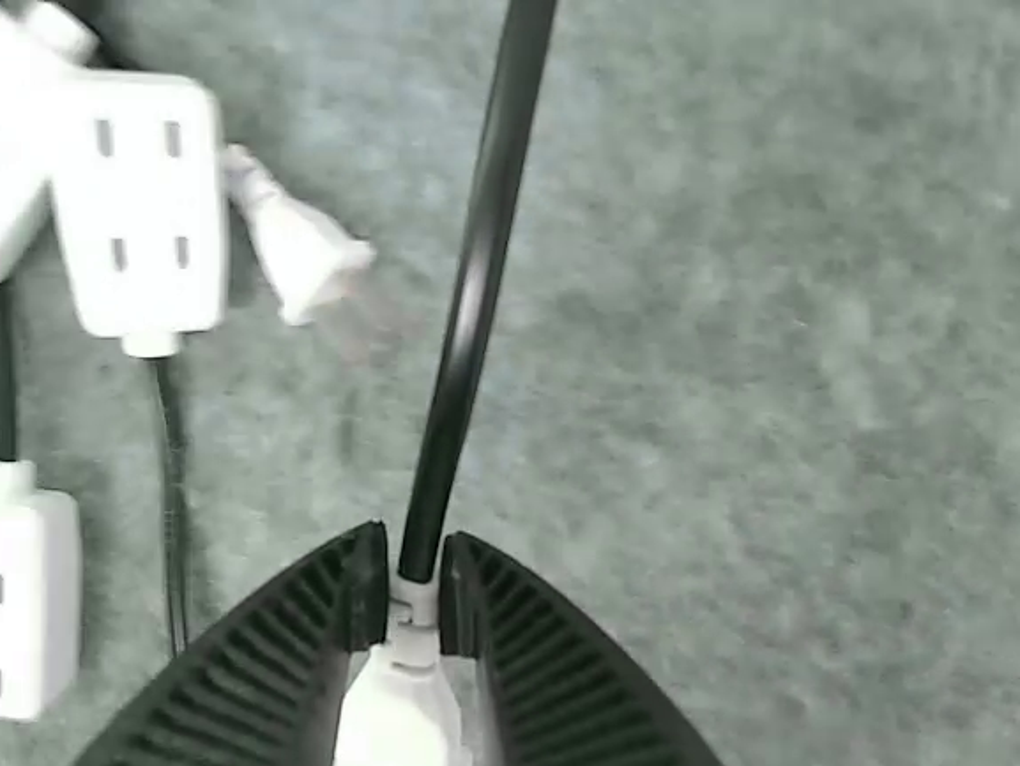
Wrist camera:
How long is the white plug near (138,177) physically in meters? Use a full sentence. A ruler laid along the white plug near (138,177) would read about 0.056 m.
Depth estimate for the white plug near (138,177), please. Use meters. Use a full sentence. Along the camera's viewing axis, the white plug near (138,177) is 0.154 m out.
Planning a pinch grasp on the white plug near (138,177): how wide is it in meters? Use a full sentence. Edge to edge, the white plug near (138,177) spans 0.034 m.
